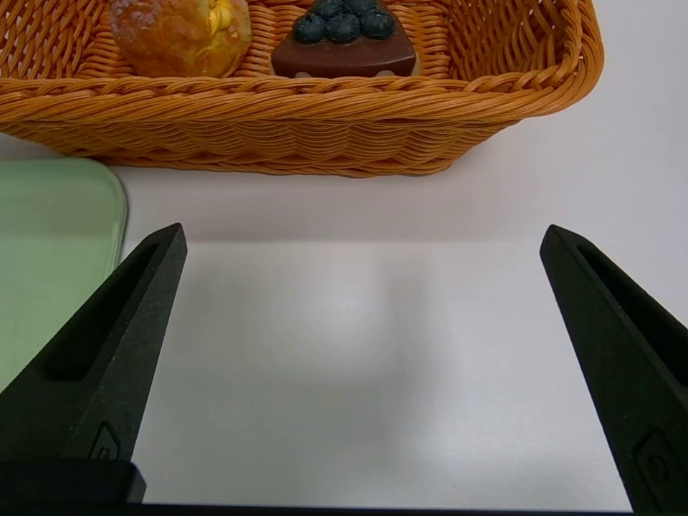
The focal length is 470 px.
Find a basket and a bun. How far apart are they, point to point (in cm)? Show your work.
Basket: pixel (7, 65), depth: about 24.0 cm
Bun: pixel (183, 38), depth: about 23.6 cm
Gap across the image: about 9.4 cm
Depth gap = 24.0 - 23.6 = 0.4 cm
Total distance = sqrt(gap across the image^2 + depth gap^2) = sqrt(9.4^2 + 0.4^2) = 9.4 cm
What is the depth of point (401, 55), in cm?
21.4
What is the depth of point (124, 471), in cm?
6.1
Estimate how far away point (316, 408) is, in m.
0.205
